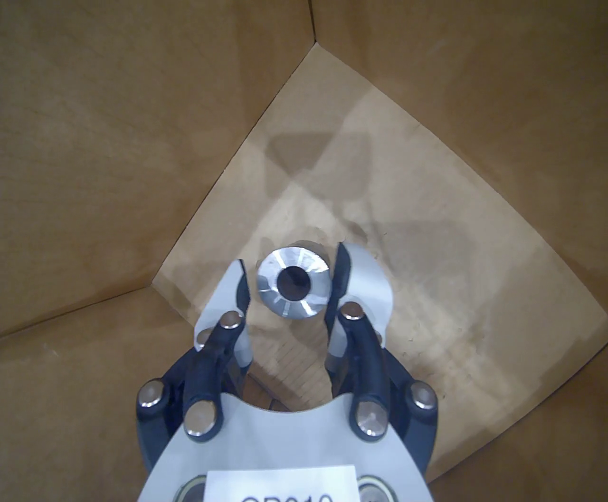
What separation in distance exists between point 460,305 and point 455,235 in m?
0.05

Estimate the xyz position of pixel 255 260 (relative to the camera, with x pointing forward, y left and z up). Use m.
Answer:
(0.170, 0.033, -0.009)

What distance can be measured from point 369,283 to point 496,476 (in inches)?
7.33

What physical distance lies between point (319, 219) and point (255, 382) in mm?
138

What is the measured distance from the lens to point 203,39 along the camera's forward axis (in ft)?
0.27

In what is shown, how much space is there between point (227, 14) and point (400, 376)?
144 mm

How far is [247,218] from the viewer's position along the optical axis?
6.57 inches

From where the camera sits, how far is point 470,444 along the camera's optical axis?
0.16 m

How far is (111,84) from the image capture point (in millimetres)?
68

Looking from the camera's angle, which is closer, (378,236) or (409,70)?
(409,70)

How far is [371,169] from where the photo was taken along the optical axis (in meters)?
0.15

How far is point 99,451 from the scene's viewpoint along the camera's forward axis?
0.09 metres

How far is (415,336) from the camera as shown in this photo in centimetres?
16.0

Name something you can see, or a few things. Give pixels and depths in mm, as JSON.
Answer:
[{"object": "metal fitting", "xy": [293, 288], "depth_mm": 120}]

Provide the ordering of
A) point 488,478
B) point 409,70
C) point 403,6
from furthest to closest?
point 488,478 → point 409,70 → point 403,6

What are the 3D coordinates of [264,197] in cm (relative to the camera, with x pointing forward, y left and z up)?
(16.3, 2.6, 3.6)

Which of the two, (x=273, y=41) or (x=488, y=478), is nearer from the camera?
(x=273, y=41)

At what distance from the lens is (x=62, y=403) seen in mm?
96
